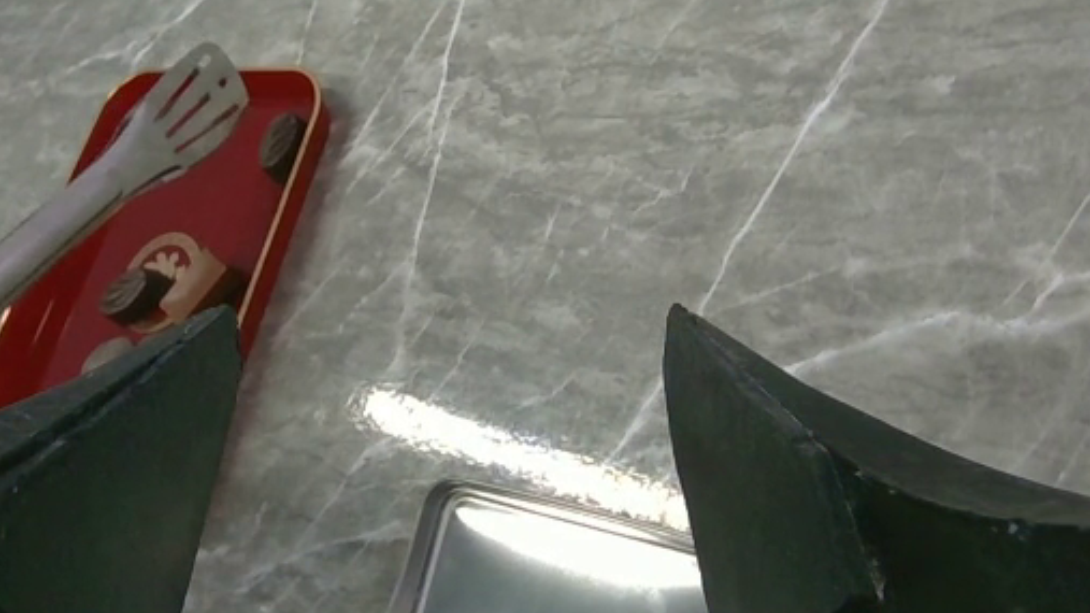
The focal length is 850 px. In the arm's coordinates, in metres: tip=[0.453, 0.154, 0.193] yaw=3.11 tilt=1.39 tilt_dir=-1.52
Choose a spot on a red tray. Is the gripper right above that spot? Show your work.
Red tray: at (213, 198)
Going straight down, the gripper lands at: (684, 505)
Offset right in the image: about -0.233 m
Offset up in the image: about 0.176 m
Image right, in the arm's axes = (cos(yaw), sin(yaw)) = (cos(3.11), sin(3.11)) = (-1.000, 0.032)
Image up, in the arm's axes = (-sin(yaw), cos(yaw)) = (-0.032, -1.000)
Move = offset right * image right + offset up * image up = -0.233 * (-1.000, 0.032) + 0.176 * (-0.032, -1.000) = (0.227, -0.183) m
Goal = tip + move = (0.453, 0.154) + (0.227, -0.183) = (0.680, -0.029) m
Length of the move = sqrt(0.227^2 + (-0.183)^2) = 0.292 m
Lined up (within 0.02 m)? 0.292 >= 0.02, so no
